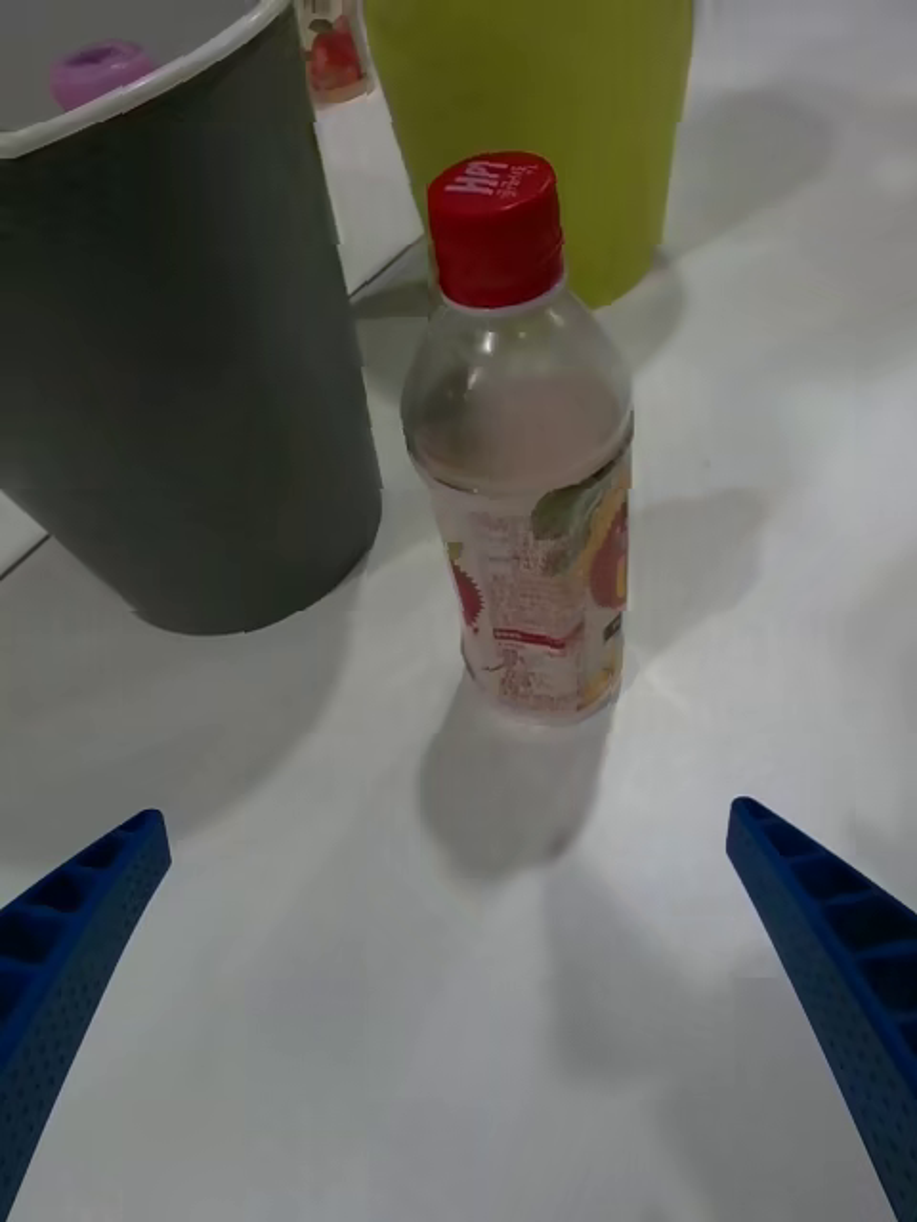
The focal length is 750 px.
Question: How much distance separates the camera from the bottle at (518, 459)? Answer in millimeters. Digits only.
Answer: 199

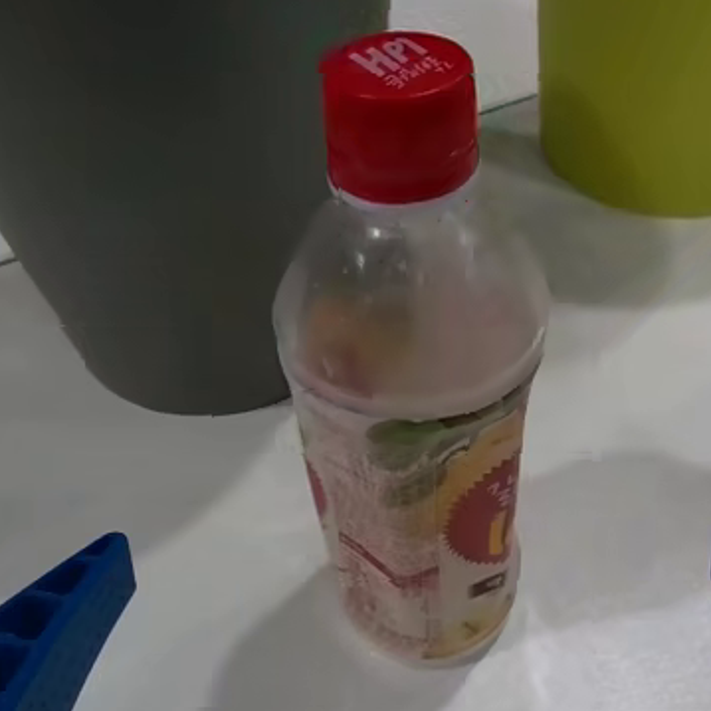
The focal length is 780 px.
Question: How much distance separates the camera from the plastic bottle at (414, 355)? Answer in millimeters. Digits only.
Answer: 168

